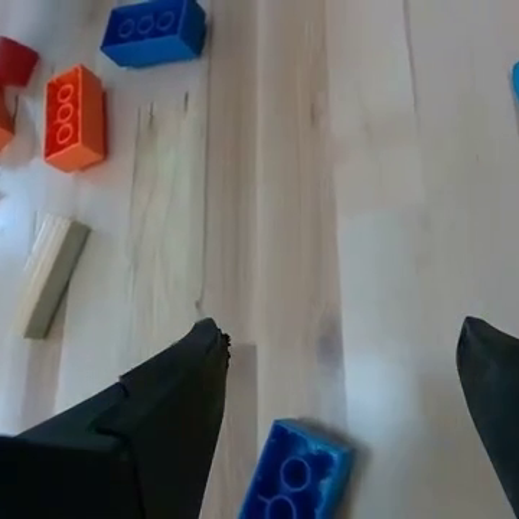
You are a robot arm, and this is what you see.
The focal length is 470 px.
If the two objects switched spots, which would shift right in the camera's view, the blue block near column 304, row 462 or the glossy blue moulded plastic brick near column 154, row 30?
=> the glossy blue moulded plastic brick
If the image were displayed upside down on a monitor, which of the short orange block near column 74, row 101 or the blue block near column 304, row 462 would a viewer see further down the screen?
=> the short orange block
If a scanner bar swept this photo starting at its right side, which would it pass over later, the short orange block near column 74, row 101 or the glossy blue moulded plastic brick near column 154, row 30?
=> the short orange block
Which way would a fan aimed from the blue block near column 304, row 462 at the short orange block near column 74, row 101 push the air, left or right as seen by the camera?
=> left
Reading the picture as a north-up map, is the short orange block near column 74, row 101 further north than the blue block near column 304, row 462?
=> yes
